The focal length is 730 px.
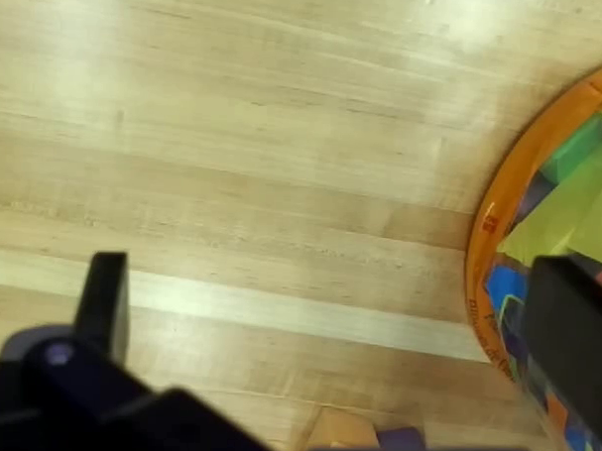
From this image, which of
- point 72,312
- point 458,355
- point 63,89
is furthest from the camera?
point 458,355

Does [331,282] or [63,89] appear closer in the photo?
[63,89]

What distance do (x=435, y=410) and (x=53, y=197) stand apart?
313 mm

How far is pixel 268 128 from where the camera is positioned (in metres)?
0.45

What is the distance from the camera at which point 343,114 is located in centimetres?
45.6

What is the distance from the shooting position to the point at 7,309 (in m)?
0.47

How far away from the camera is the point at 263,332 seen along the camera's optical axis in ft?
1.66

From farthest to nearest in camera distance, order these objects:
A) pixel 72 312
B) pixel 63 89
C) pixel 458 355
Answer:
1. pixel 458 355
2. pixel 72 312
3. pixel 63 89

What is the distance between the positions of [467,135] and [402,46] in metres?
0.07

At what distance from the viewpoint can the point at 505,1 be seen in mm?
445

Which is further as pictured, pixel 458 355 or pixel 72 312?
pixel 458 355

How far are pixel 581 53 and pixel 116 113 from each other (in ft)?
0.93

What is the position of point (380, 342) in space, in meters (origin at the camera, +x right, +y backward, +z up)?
(0.054, -0.524, -0.082)

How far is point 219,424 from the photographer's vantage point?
0.09 m

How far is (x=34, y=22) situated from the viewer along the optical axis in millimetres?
404

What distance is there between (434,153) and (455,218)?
48mm

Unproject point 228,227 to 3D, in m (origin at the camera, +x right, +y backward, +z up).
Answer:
(-0.048, -0.473, -0.001)

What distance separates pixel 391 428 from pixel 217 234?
20.0 cm

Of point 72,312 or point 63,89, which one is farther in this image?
point 72,312

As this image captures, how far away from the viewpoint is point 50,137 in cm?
43.1

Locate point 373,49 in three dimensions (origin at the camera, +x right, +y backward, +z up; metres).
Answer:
(0.042, -0.443, 0.106)

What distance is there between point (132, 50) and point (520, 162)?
244 millimetres

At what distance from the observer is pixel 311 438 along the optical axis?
1.770 ft
